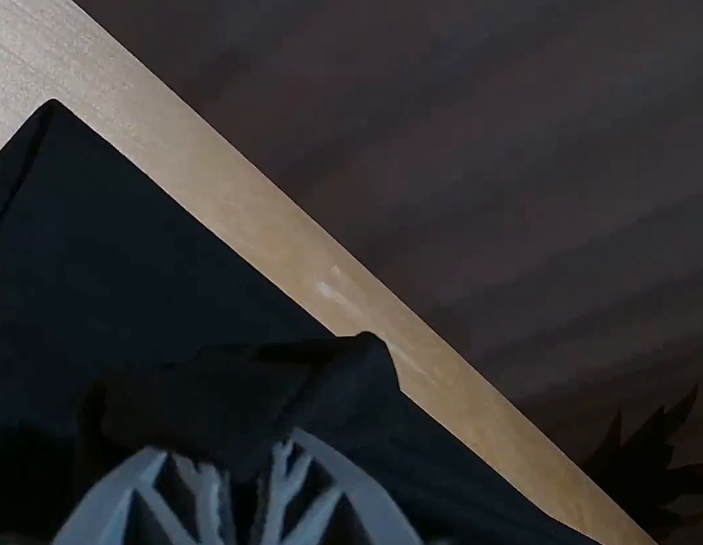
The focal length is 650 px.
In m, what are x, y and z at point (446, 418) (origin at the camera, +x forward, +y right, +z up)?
(0.439, 0.065, -0.097)

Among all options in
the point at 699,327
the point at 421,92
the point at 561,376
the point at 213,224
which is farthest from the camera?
the point at 561,376

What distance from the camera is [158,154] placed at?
298 mm

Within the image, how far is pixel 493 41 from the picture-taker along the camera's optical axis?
894 millimetres

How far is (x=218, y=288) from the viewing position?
0.278m

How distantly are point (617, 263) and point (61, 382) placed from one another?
1.131 meters

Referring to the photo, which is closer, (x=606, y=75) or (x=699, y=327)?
(x=606, y=75)

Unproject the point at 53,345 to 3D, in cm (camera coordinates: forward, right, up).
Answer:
(19.9, -9.6, -2.5)

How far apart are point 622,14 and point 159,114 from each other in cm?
76.4

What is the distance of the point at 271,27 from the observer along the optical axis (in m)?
0.877

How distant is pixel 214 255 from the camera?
0.283 m

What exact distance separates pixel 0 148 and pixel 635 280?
1.182 metres

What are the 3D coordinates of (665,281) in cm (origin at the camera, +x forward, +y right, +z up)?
(120.3, 57.3, -1.8)

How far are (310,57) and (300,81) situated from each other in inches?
1.69

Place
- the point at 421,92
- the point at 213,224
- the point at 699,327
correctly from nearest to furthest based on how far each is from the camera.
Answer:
the point at 213,224, the point at 421,92, the point at 699,327

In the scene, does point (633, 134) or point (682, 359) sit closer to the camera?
point (633, 134)

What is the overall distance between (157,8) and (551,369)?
106.0cm

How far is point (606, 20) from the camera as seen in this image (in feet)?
2.845

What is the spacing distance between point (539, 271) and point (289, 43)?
2.026 feet

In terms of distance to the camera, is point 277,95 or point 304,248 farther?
point 277,95

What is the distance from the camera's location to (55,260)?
0.210 m

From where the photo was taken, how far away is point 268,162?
41.47 inches

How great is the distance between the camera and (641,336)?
1315 millimetres
